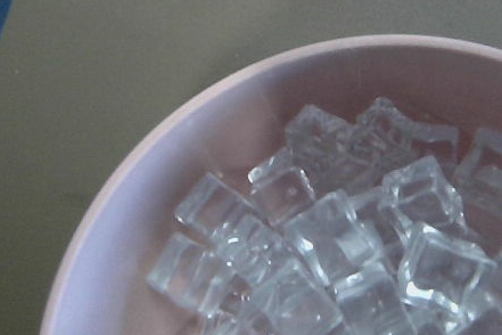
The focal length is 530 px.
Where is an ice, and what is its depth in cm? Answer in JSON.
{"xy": [326, 235], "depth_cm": 18.5}
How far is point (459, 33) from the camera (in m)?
0.25
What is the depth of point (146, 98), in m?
0.26
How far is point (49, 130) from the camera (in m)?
0.26
